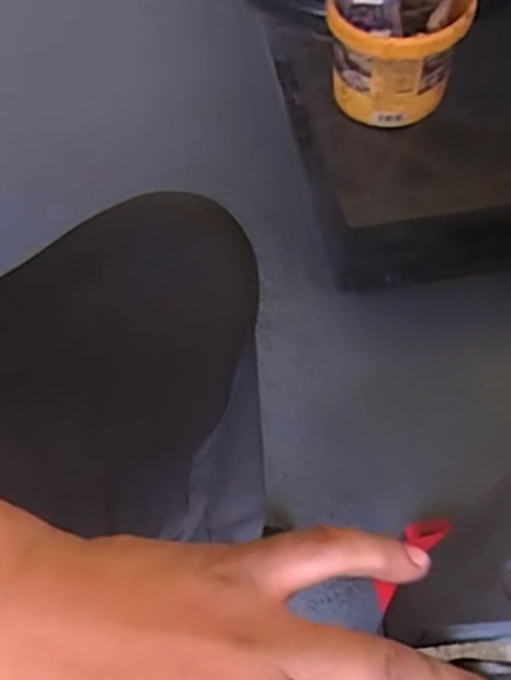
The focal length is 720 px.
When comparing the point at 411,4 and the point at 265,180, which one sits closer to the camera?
the point at 411,4

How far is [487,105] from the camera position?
3.488 feet

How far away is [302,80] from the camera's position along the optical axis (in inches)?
47.23

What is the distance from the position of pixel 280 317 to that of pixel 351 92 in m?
0.326

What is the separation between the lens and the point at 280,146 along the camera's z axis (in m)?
1.190

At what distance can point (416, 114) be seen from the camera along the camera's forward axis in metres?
1.020

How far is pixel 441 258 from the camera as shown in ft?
3.427

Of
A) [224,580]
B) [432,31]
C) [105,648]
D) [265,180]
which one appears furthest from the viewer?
[265,180]

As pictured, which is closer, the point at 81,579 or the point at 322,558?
the point at 81,579

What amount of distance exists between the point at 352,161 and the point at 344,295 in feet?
0.602

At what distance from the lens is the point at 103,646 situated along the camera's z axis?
18.7 centimetres

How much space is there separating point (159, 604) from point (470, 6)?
91.4 centimetres

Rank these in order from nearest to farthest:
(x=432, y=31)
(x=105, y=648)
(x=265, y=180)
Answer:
(x=105, y=648), (x=432, y=31), (x=265, y=180)

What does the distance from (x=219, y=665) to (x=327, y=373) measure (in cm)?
87.0

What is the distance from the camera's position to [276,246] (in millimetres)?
1109

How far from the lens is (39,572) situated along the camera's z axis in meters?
0.195

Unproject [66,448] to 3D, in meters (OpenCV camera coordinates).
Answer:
(-0.099, 0.057, 0.370)

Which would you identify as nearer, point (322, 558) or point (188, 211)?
point (322, 558)

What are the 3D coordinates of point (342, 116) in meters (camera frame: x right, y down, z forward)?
(0.122, -0.314, 1.044)

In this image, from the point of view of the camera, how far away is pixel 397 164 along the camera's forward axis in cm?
102.3

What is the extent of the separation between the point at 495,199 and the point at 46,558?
2.889 feet

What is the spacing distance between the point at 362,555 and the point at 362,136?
882 mm

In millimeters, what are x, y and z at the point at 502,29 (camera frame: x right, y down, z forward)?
(371, -467, 1139)
